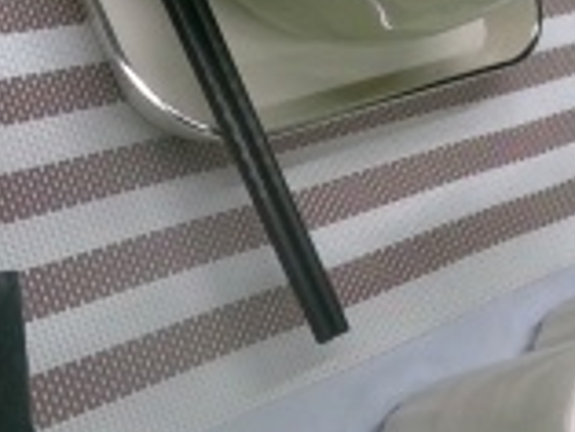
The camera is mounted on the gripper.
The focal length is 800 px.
Would you say the spot at pixel (510,93) or the spot at pixel (206,162) is farther from the camera? The spot at pixel (510,93)
Distance of the spot at pixel (309,78) from the lens? Roughly 227 millimeters
Between the metal tray near (291,64) and the spot at pixel (206,162), what's the distance? Roughly 41 millimeters
Which is closer: the spot at pixel (75,353), the metal tray near (291,64)? The spot at pixel (75,353)
What's the depth of the spot at pixel (342,320) in this frame? Roughly 180 millimeters
distance from the spot at pixel (75,353) to the spot at pixel (309,78)? Roughly 103 millimeters
Depth reading at the spot at pixel (360,126)? Roughly 235 millimeters
So how far away from us is the spot at pixel (294,247) in this picture? Roughly 182 millimeters
